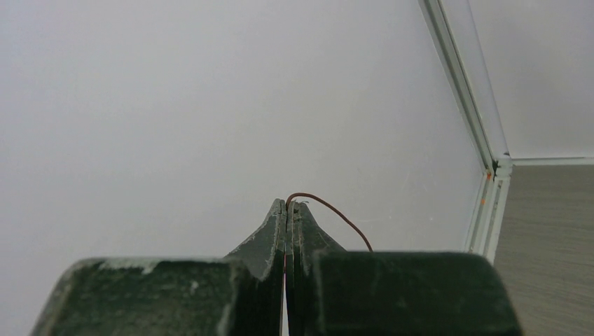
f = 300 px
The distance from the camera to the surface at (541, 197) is 680 mm.
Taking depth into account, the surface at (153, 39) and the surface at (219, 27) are 68 mm apart.
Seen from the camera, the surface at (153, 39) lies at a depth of 254 mm.
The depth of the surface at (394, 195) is 524 mm.
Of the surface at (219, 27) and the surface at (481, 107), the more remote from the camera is the surface at (481, 107).
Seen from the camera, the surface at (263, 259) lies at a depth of 77 mm.
